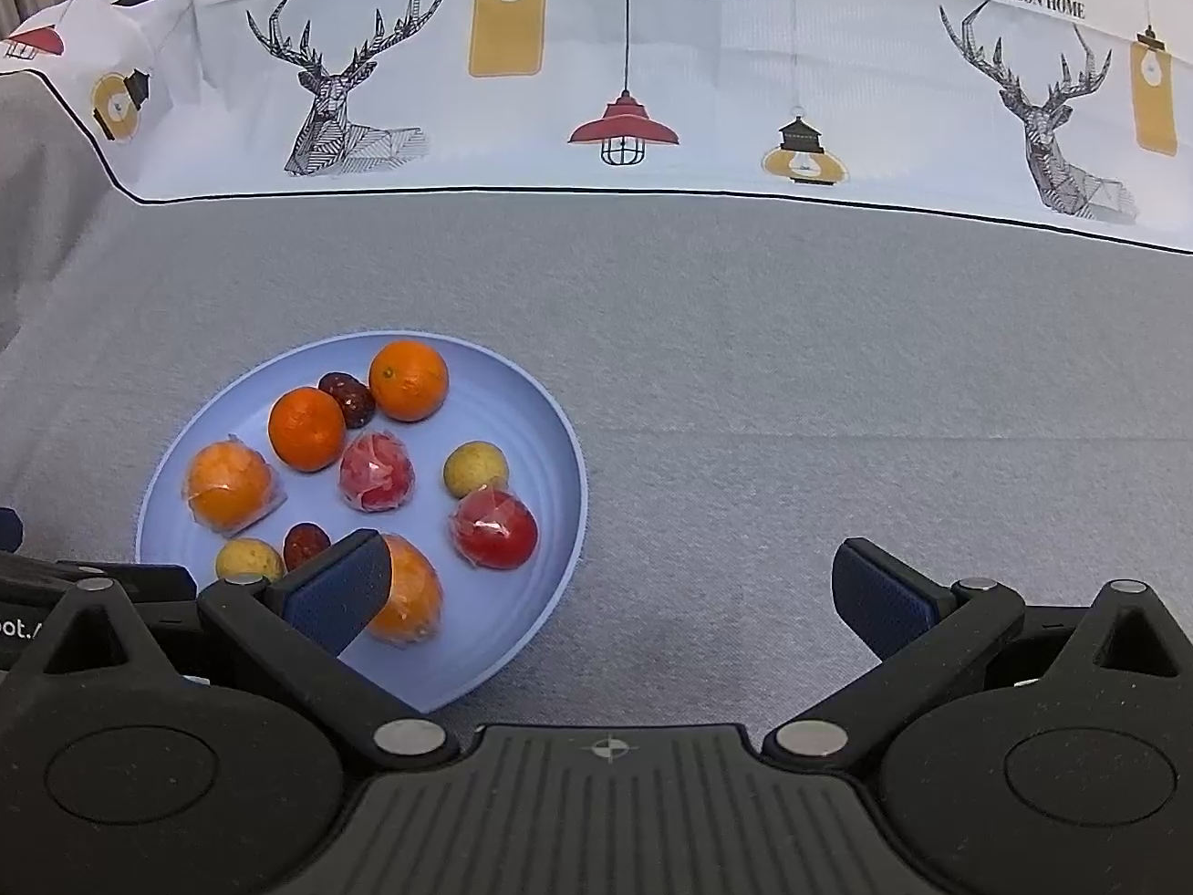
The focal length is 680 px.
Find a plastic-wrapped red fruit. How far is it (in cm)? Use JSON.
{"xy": [493, 532], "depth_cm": 25.2}
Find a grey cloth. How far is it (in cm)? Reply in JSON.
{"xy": [1046, 412], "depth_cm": 31.9}
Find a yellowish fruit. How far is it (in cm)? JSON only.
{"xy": [479, 462], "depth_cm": 27.7}
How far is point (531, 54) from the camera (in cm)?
51.0
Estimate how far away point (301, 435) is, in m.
0.280
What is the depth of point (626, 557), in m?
0.269
